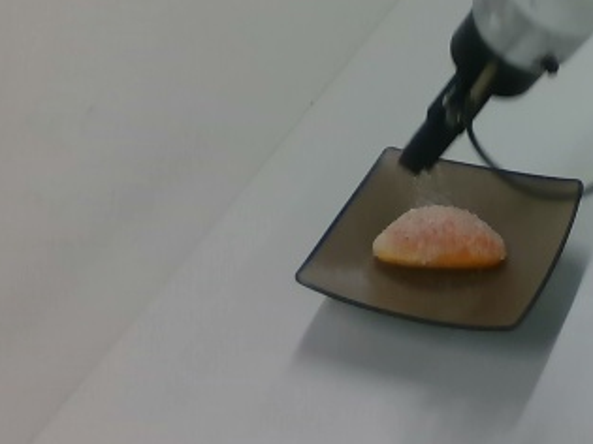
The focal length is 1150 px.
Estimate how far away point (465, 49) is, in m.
0.852
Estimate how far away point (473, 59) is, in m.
0.848
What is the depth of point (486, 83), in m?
0.856
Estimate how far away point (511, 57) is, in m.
0.816
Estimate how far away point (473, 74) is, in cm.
85.6
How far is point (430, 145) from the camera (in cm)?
87.9
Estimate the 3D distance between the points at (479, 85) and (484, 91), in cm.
0.7
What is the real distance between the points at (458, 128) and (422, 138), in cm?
3.2
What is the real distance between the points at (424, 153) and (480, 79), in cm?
8.3
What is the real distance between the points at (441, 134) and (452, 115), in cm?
1.7
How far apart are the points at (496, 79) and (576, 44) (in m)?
0.076
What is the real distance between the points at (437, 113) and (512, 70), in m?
0.068
